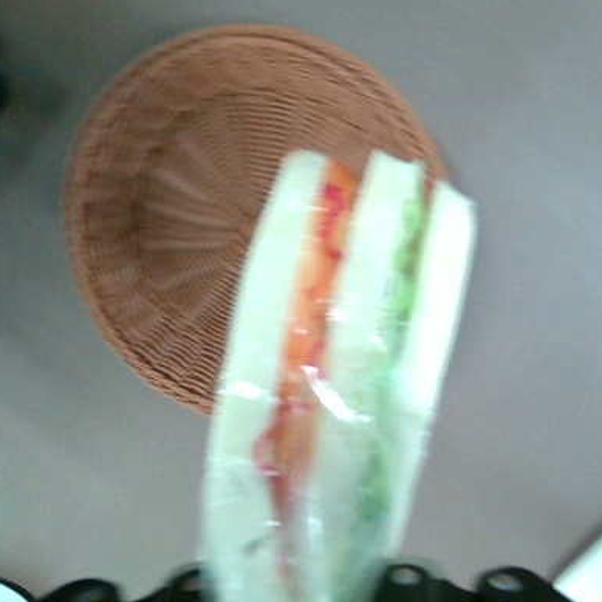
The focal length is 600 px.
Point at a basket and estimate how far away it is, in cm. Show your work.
Location: (186, 208)
Endpoints: (93, 313), (351, 56)
Size in pixels = sqrt((351 - 93)**2 + (313 - 56)**2) = 364 px
Physical size ~ 27.5 cm
Distance from the camera = focal length * physical size / size in pixels = 600 * 27.5 / 364 = 45.3 cm
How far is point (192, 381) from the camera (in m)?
0.487
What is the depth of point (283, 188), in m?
0.158
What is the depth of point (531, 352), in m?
0.506
